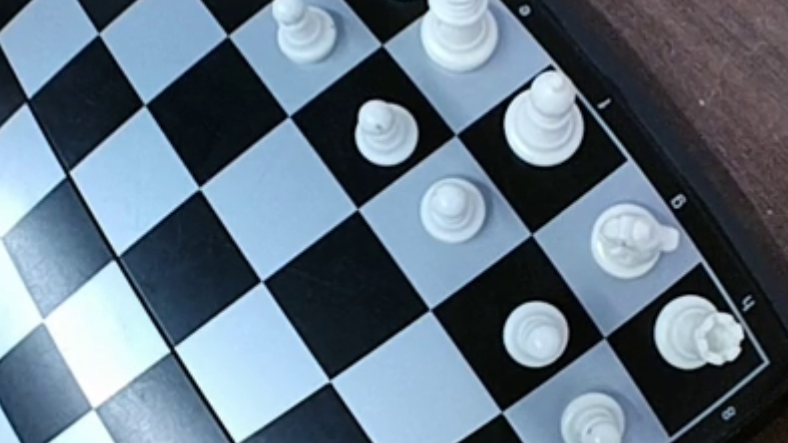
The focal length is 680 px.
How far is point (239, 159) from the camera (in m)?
0.183
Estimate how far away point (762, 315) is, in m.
0.143
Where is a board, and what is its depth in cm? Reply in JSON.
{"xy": [179, 335], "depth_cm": 18.5}
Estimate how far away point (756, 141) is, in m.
0.160
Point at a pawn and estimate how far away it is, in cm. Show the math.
Position in the image: (309, 31)
Endpoints: (278, 32), (334, 22)
Apparent span = sqrt((334 - 278)**2 + (32 - 22)**2) = 57 px
True span ~ 1.5 cm
Depth = focal length * true span / apparent span = 680 * 1.5 / 57 = 17.9 cm
